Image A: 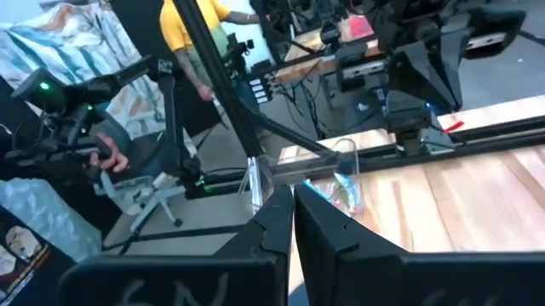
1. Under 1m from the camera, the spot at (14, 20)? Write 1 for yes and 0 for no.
0
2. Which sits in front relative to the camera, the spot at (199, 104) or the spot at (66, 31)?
the spot at (66, 31)
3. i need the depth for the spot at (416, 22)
about 0.29m
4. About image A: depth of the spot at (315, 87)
about 2.54m
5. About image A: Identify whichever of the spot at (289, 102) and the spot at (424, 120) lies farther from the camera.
the spot at (289, 102)
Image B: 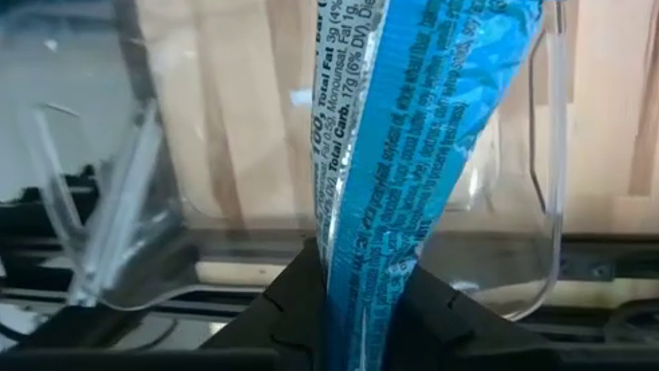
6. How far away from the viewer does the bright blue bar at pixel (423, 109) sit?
about 0.06m
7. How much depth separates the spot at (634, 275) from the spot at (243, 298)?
about 0.08m
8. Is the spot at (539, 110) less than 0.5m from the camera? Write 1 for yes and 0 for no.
1
